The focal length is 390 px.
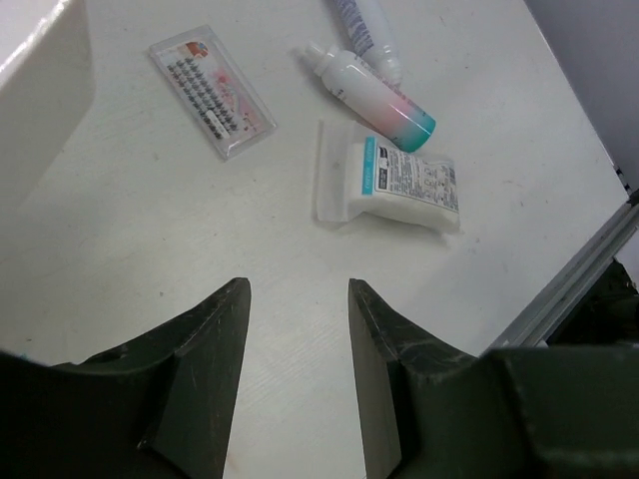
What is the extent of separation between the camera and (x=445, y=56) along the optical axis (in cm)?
50.5

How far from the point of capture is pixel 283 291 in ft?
1.201

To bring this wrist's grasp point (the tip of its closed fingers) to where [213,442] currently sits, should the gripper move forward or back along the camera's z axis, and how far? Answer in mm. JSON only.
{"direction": "back", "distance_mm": 50}

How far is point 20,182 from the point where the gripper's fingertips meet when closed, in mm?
118

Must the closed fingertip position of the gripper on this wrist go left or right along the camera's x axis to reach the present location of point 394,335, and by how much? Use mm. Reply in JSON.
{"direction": "right", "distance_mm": 24}

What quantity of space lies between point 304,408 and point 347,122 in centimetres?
29.1

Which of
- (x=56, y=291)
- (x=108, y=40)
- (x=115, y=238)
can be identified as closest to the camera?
(x=56, y=291)

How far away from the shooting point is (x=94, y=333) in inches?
11.80

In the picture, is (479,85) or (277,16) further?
(479,85)

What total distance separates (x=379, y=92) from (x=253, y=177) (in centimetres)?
15.7

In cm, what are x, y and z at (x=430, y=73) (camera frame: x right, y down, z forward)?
(14.9, -21.4, 48.9)

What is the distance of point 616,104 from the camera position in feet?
2.055

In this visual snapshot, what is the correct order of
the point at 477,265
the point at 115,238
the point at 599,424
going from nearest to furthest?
the point at 599,424 < the point at 115,238 < the point at 477,265

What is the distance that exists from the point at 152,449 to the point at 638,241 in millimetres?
760

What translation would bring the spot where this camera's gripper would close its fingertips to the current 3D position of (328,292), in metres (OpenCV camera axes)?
(0.022, 0.032, 0.235)

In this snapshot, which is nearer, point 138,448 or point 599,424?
point 599,424

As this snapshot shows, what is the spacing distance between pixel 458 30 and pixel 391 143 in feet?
0.766

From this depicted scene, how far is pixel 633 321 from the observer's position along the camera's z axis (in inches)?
18.64

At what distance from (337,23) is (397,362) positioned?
0.462 meters

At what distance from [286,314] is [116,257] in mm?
153

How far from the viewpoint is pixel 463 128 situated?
0.497m

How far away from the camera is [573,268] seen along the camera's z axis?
537mm

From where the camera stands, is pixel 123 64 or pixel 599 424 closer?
pixel 599 424

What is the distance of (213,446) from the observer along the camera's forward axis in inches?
3.90

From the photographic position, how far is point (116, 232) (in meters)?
0.318

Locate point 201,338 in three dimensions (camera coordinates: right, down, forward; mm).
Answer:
(-25, 21, 88)

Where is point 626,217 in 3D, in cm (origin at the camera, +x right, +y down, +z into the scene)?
(49.7, -4.2, 61.2)
